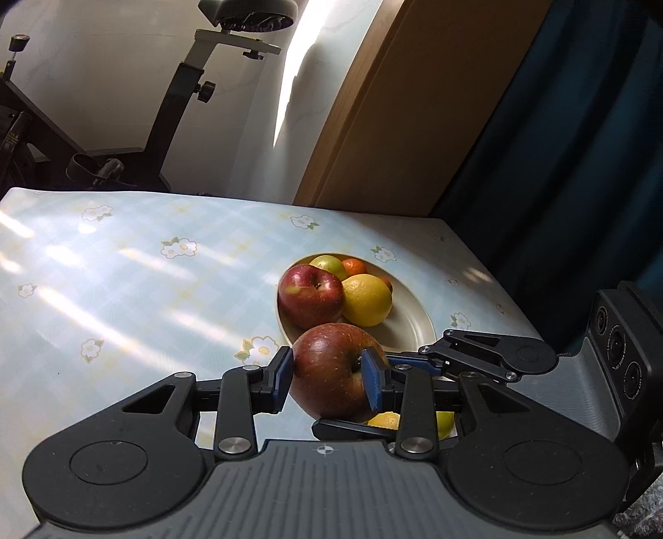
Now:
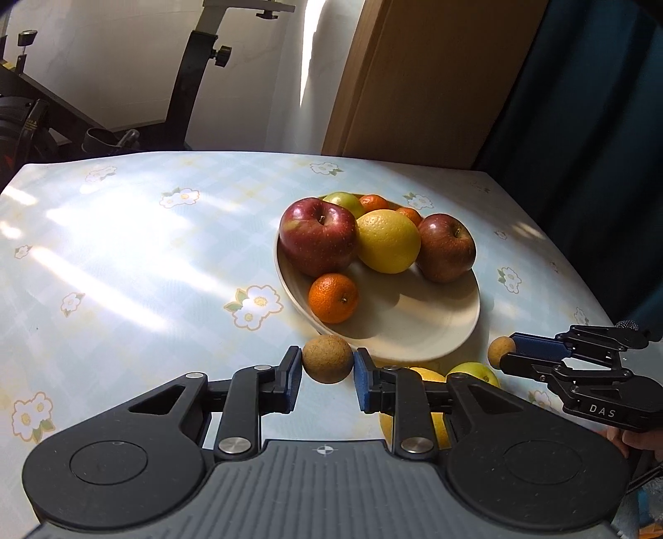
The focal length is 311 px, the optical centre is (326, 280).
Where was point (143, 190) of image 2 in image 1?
[143, 237]
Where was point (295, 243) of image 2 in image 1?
[297, 305]
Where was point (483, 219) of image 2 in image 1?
[439, 268]
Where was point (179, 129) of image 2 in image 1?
[156, 161]
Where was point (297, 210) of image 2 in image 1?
[297, 277]
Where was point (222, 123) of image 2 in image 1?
[192, 152]
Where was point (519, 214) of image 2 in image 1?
[470, 261]
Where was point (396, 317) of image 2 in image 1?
hidden
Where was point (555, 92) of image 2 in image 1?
[513, 148]
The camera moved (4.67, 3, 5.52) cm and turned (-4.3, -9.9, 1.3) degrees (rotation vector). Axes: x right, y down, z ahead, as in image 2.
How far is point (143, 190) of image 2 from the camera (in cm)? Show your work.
Same point in image 1: (143, 237)
Lens distortion: too large to triangulate
Depth by eye ≈ 30.6 cm
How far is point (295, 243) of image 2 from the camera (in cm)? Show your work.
Same point in image 1: (297, 305)
Lens distortion: small
Without the rotation = (297, 305) rotated by (4.3, 9.9, -1.3) degrees = (351, 282)
Parallax in x = 351 - 295 = 56 px
Pixels from centre = 351 - 326 = 25 px
Depth = (focal length * move right - pixels from centre * move ahead) / parallax = (311 * 4.67 - 25 * 5.52) / 56 = (1452.37 - 138) / 56 = 1314.37 / 56 = 23.5 cm
